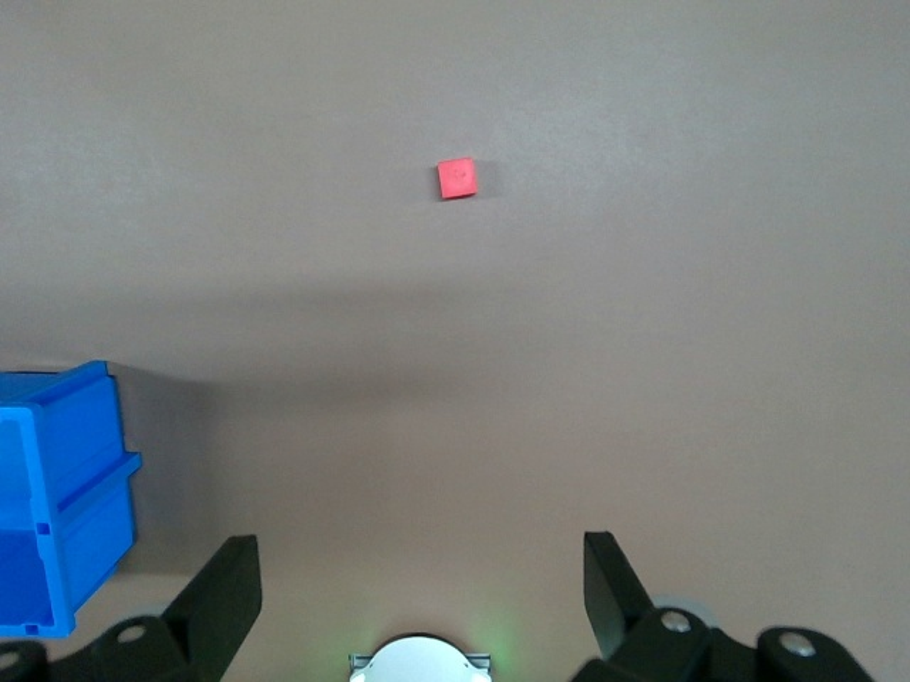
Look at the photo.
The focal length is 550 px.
<question>where's the red cube from the tool tip, lateral vertical and depth
Answer in centimetres.</question>
<answer>right 1, up 18, forward 40</answer>
